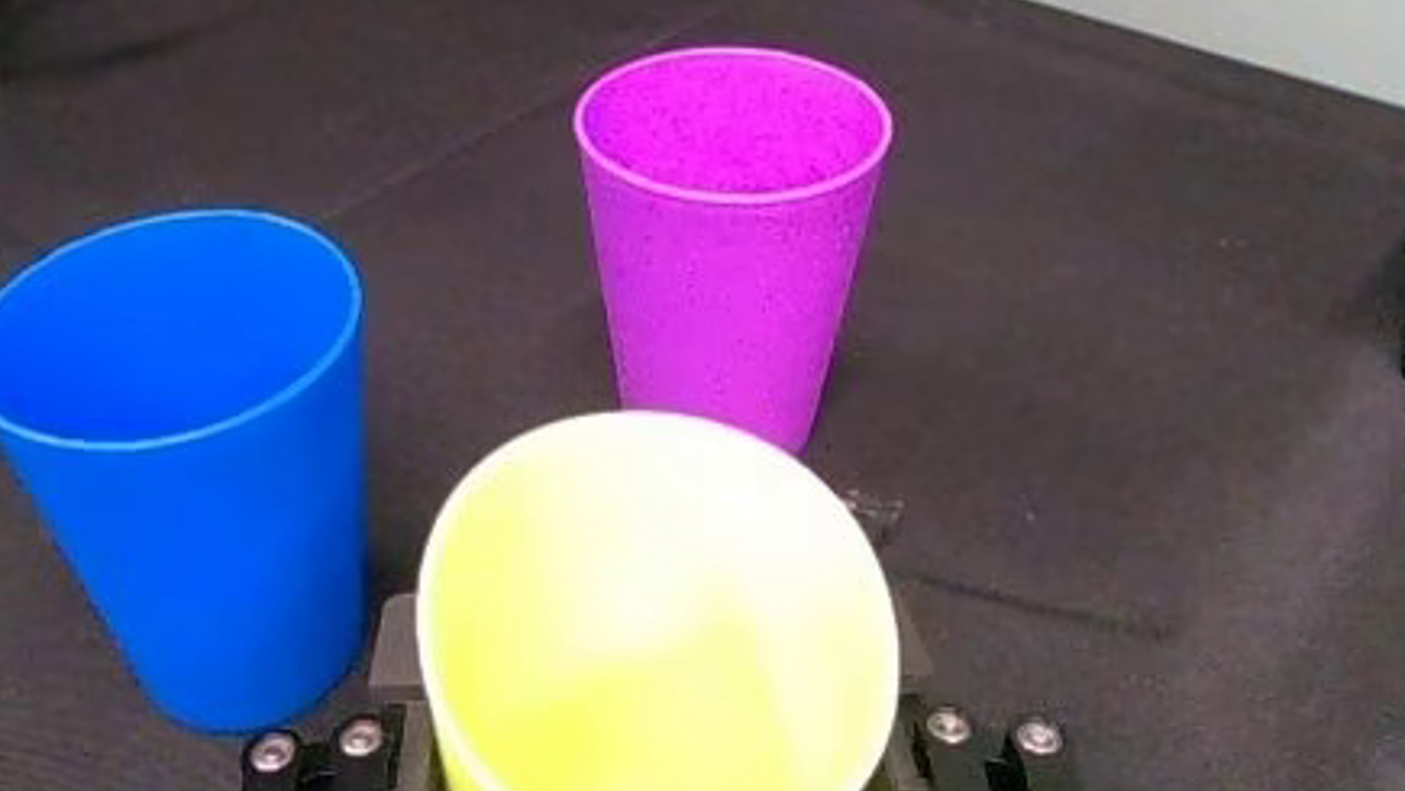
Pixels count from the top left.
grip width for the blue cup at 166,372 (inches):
2
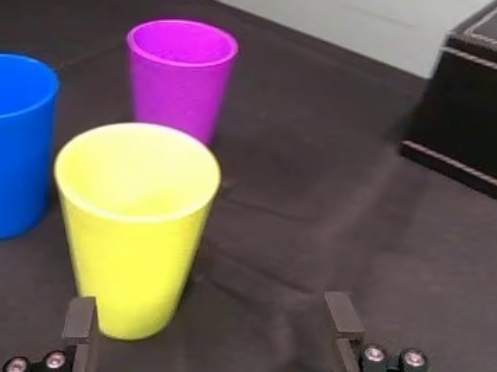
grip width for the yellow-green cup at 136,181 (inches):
2
